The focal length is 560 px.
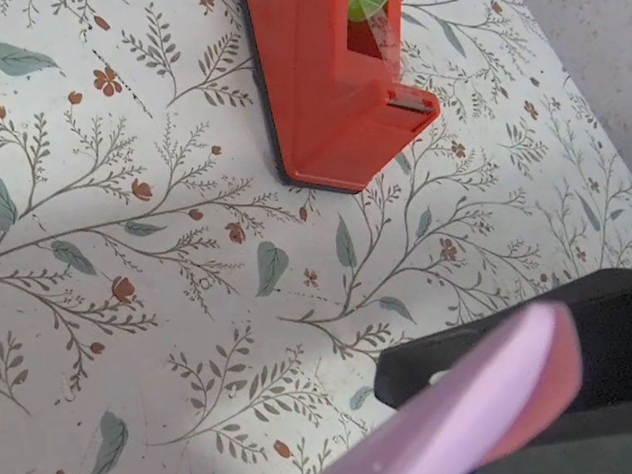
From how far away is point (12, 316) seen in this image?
20.1cm

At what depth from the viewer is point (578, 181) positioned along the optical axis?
0.580 meters

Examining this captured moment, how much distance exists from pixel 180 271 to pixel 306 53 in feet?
0.459

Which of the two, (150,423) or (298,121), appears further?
(298,121)

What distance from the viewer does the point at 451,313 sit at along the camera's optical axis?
39.6 cm

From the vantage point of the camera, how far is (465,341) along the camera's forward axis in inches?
7.35

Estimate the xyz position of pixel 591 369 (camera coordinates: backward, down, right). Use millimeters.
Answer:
(-199, 38, 74)

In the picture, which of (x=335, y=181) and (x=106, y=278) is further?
(x=335, y=181)

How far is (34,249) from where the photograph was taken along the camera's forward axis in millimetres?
220

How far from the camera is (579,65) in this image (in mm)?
707

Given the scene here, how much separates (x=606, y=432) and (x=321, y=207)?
0.773ft

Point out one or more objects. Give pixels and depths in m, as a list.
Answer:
- red tape dispenser [329,43]: 0.329 m

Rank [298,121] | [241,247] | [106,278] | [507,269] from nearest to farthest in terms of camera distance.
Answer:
1. [106,278]
2. [241,247]
3. [298,121]
4. [507,269]

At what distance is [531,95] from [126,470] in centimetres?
49.7

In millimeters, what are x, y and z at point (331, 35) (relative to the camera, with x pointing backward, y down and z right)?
(-329, -98, 3)

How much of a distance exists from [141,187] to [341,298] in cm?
12.8

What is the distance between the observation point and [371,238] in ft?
1.231

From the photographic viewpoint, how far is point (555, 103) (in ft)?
2.032
